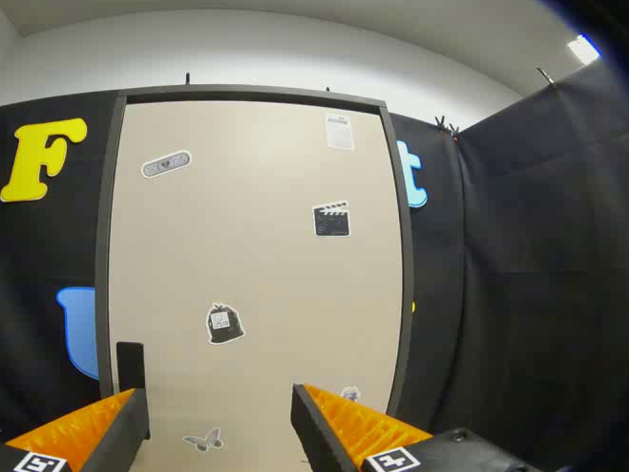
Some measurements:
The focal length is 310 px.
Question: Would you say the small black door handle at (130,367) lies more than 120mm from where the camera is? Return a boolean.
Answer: True

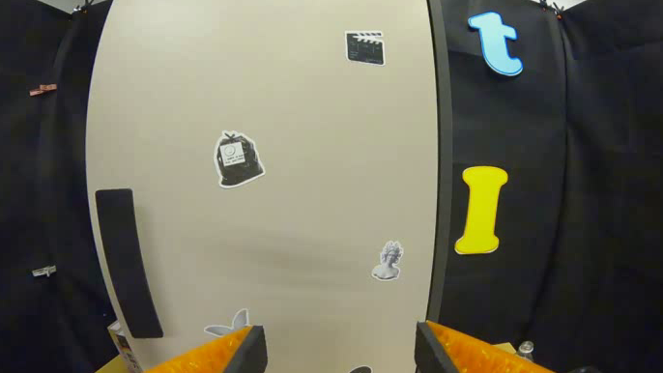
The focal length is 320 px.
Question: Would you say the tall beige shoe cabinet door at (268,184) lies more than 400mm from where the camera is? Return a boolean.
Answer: False

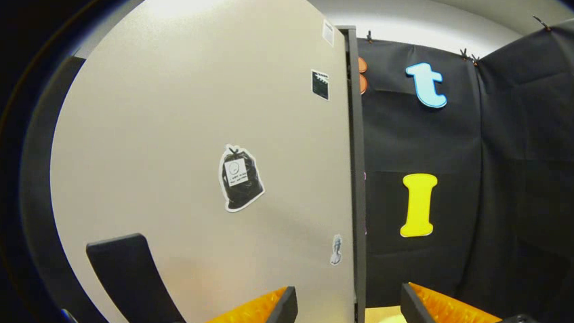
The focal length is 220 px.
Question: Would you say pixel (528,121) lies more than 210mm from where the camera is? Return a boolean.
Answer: True

